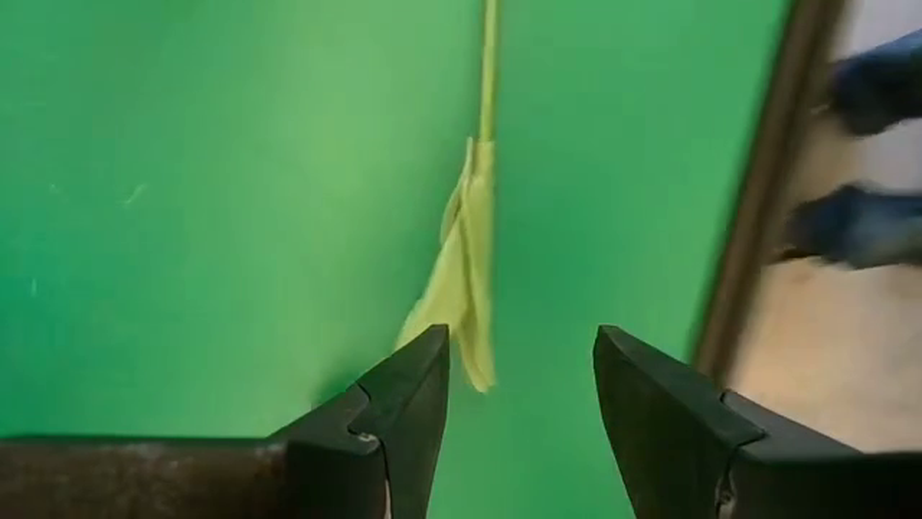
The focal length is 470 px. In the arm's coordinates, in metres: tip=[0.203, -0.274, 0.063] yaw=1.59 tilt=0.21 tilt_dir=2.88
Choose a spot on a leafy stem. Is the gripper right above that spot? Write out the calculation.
Leafy stem: at (468, 267)
Where the gripper would land: (482, 288)
Gap right in the picture ≈ -0.005 m
Gap up in the picture ≈ 0.008 m
Picture right, in the arm's axes = (cos(yaw), sin(yaw)) = (cos(1.59), sin(1.59)) = (-0.019, 1.000)
Picture up, in the arm's axes = (-sin(yaw), cos(yaw)) = (-1.000, -0.019)
Move = gap right × picture right + gap up × picture up = -0.005 × (-0.019, 1.000) + 0.008 × (-1.000, -0.019) = (-0.008, -0.005) m
Target = tip + move = (0.203, -0.274) + (-0.008, -0.005) = (0.195, -0.279) m
Length of the move = √((-0.008)² + (-0.005)²) = 0.009 m
Lined up (within 0.02 m)? 0.009 < 0.02, so yes
